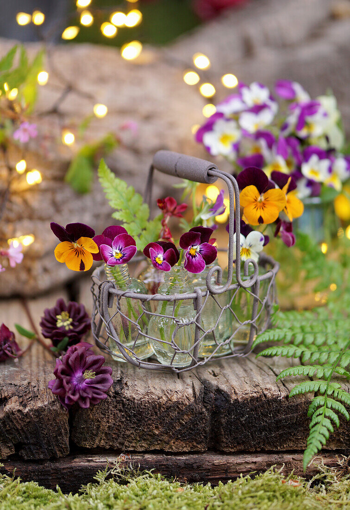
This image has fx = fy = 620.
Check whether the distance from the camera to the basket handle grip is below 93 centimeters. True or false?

true

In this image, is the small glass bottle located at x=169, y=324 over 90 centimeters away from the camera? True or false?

false

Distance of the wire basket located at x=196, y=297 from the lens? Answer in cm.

38.4 centimeters

